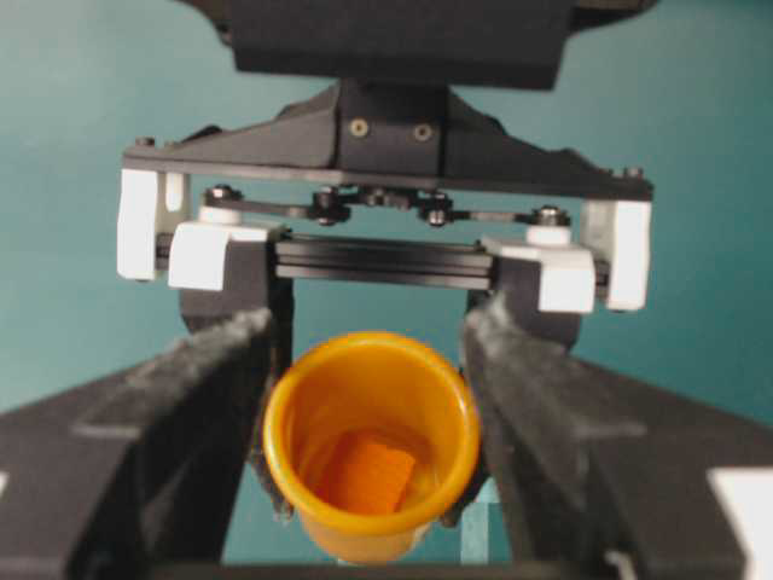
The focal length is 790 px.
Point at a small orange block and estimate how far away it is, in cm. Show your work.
Location: (366, 476)
Opposite edges: (331, 460), (402, 494)
Apparent size = √((402 - 331)² + (494 - 460)²) = 79 px
Physical size ≈ 1.7 cm
Depth = focal length · physical size / apparent size = 790 · 1.7 / 79 = 17.0 cm
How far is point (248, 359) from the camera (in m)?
0.134
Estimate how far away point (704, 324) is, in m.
0.407
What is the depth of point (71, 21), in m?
0.501
